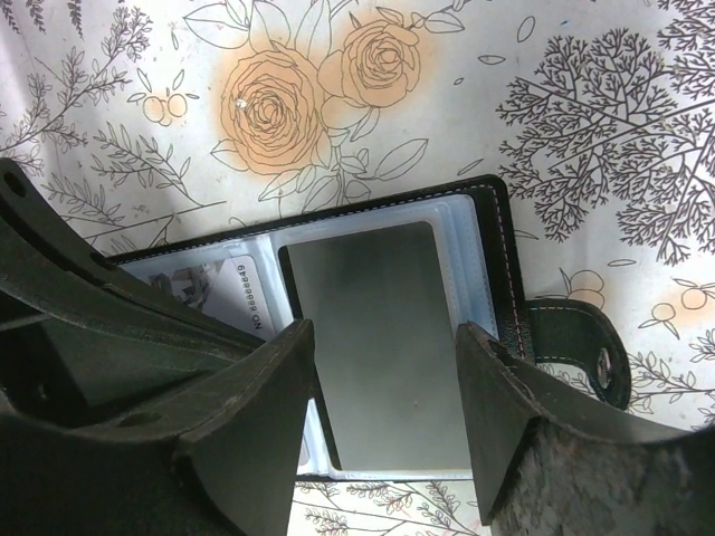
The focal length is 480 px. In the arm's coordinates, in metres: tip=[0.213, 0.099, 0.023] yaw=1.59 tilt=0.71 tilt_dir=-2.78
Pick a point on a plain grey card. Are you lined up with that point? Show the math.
Plain grey card: at (366, 274)
Going straight down, the gripper lands at: (397, 318)
Error right in the picture ~ -0.010 m
Error up in the picture ~ 0.014 m
Picture right, in the arm's axes = (cos(yaw), sin(yaw)) = (cos(1.59), sin(1.59)) = (-0.019, 1.000)
Picture up, in the arm's axes = (-sin(yaw), cos(yaw)) = (-1.000, -0.019)
Move = error right * picture right + error up * picture up = -0.010 * (-0.019, 1.000) + 0.014 * (-1.000, -0.019) = (-0.014, -0.010) m
Target = tip + move = (0.213, 0.099) + (-0.014, -0.010) = (0.199, 0.089) m
Distance to move = sqrt((-0.014)**2 + (-0.010)**2) = 0.017 m
Lined up (within 0.02 m)? 0.017 < 0.02, so yes
